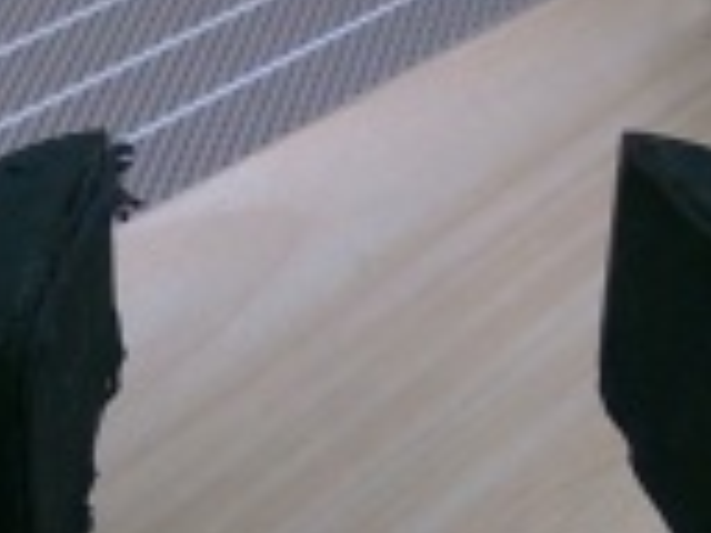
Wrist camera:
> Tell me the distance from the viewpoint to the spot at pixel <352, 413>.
17.7cm
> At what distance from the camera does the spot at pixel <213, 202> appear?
18.8cm
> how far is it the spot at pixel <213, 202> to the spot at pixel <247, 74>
2.5cm
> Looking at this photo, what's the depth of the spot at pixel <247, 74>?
20.0cm
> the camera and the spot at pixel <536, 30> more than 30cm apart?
No
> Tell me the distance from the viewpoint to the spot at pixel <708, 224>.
8.9cm
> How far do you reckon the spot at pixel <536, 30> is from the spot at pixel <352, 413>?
8.0cm
